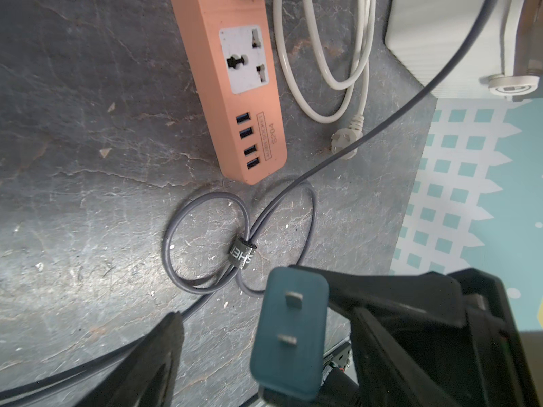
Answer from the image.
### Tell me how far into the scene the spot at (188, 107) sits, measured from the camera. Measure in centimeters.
The camera is 15.5cm from the spot at (188, 107).

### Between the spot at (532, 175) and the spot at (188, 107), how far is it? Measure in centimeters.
My estimate is 67.6cm.

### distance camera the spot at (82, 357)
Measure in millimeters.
Roughly 146mm.

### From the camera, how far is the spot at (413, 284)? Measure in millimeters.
110mm from the camera.

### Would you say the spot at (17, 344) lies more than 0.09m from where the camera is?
yes

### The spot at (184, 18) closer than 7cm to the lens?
no

